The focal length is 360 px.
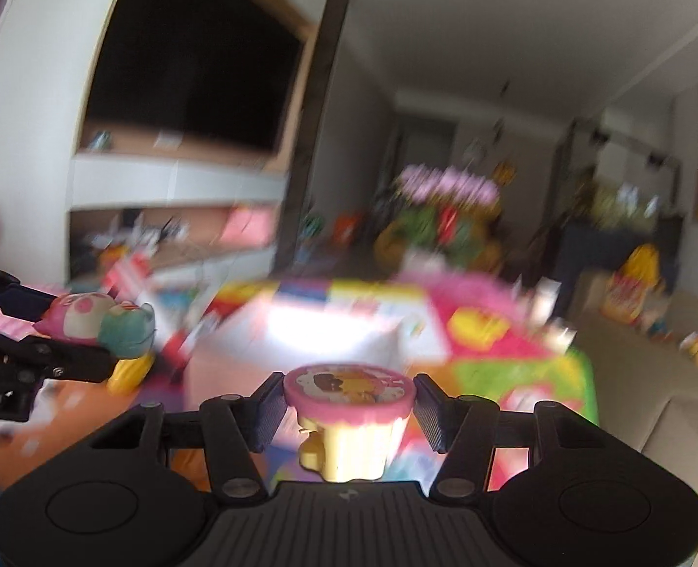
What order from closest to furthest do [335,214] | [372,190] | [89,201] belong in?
[89,201] < [335,214] < [372,190]

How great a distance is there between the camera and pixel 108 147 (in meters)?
1.23

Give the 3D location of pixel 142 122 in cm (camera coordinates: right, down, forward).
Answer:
(-93.2, -73.4, 134.2)

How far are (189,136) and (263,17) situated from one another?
94.0 cm

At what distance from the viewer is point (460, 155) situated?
541.1cm

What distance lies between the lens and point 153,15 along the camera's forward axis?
1.11 meters

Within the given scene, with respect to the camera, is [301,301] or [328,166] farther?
[328,166]

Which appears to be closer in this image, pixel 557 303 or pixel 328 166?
pixel 557 303

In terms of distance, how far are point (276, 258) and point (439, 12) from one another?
2.73 m

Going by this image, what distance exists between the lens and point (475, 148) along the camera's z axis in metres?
5.26

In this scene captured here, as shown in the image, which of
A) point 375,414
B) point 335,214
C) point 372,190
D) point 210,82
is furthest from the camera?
point 372,190

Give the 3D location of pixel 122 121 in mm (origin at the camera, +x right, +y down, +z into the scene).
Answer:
(-968, -703, 1233)

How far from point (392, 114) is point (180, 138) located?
4.66 meters

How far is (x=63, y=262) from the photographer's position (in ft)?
3.43

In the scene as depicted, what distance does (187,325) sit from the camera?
43.0cm

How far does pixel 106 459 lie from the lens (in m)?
0.05

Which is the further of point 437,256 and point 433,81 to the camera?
point 433,81

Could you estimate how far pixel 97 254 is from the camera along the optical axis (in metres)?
1.28

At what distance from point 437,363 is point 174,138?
1735mm

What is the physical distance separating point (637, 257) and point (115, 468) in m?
2.51

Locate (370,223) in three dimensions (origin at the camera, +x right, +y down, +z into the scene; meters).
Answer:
(0.325, -0.915, 5.545)

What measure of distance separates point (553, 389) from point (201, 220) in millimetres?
2221

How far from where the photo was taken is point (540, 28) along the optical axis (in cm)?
227.8
